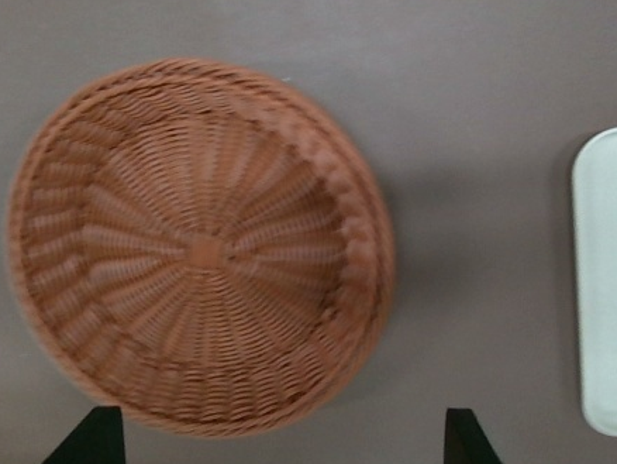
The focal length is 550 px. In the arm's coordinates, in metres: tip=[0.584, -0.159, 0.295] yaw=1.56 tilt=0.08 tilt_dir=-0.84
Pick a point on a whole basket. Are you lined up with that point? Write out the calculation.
Whole basket: at (202, 243)
Where the gripper would land: (333, 228)
Gap right in the image ≈ -0.107 m
Gap up in the image ≈ -0.013 m
Image right, in the arm's axes = (cos(yaw), sin(yaw)) = (cos(1.56), sin(1.56)) = (0.011, 1.000)
Image up, in the arm's axes = (-sin(yaw), cos(yaw)) = (-1.000, 0.011)
Move = gap right × image right + gap up × image up = -0.107 × (0.011, 1.000) + (-0.013) × (-1.000, 0.011) = (0.012, -0.107) m
Goal = tip + move = (0.584, -0.159) + (0.012, -0.107) = (0.596, -0.266) m
Length of the move = √(0.012² + (-0.107)²) = 0.108 m
Lined up (within 0.02 m)? 0.108 ≥ 0.02, so no
